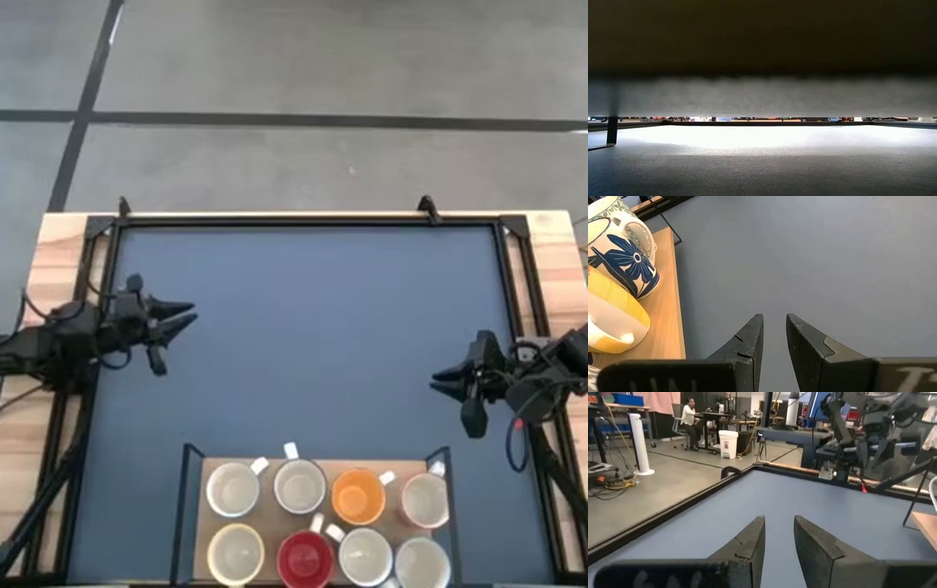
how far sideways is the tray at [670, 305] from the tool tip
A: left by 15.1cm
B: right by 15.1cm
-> A
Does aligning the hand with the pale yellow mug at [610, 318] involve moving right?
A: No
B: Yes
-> A
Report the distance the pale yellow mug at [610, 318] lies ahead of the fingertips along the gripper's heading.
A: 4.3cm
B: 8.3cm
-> B
